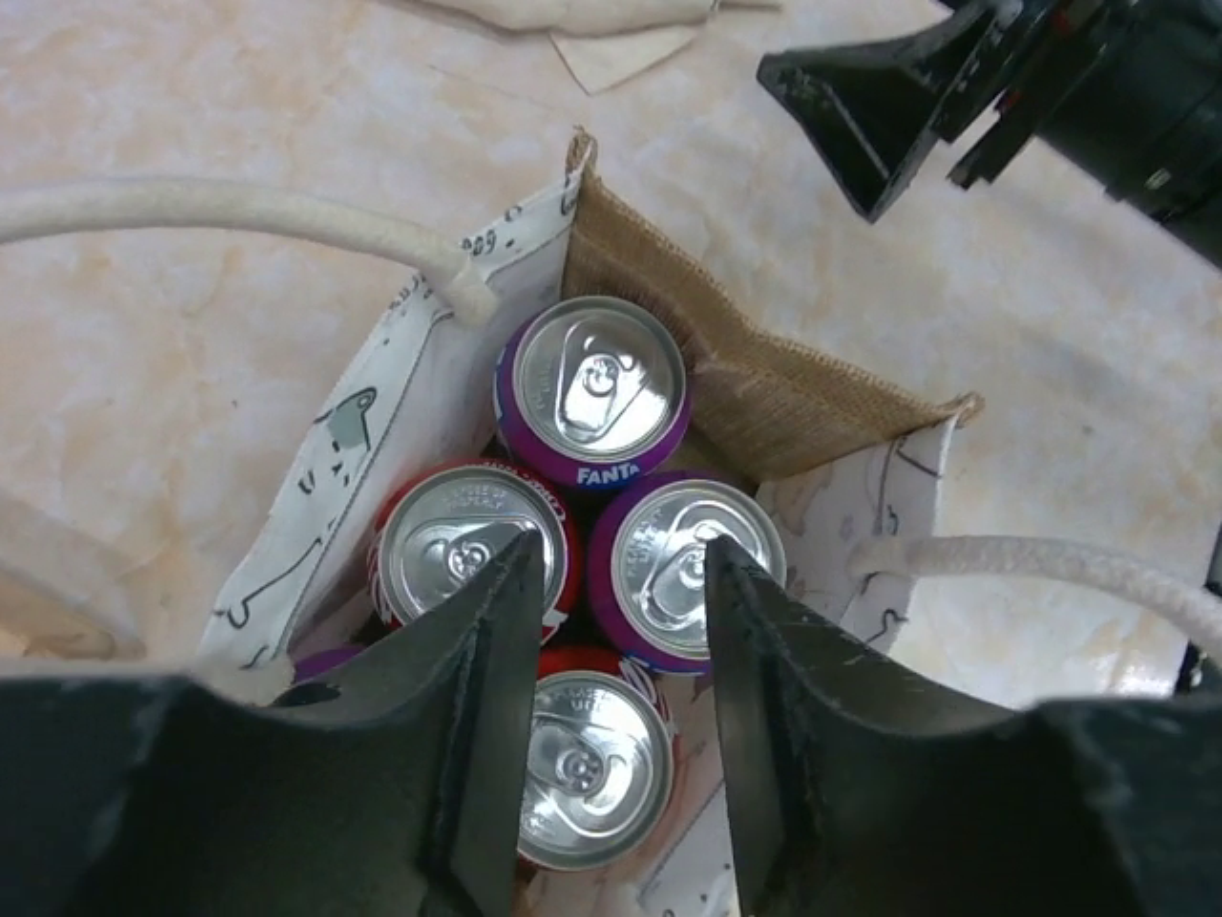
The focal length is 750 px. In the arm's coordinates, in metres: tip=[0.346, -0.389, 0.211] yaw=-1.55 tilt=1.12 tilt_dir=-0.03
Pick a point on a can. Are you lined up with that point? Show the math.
Can: pixel (592, 400)
Where the gripper would land, going straight down: (604, 585)
Error right in the picture ≈ -0.005 m
Error up in the picture ≈ 0.056 m
Picture right, in the arm's axes = (cos(yaw), sin(yaw)) = (cos(-1.55), sin(-1.55)) = (0.021, -1.000)
Picture up, in the arm's axes = (-sin(yaw), cos(yaw)) = (1.000, 0.021)
Move = error right · picture right + error up · picture up = -0.005 · (0.021, -1.000) + 0.056 · (1.000, 0.021) = (0.056, 0.006) m
Goal = tip + move = (0.346, -0.389) + (0.056, 0.006) = (0.402, -0.383) m
Distance to move = √(0.056² + 0.006²) = 0.056 m
Lined up (within 0.02 m)? 0.056 ≥ 0.02, so no
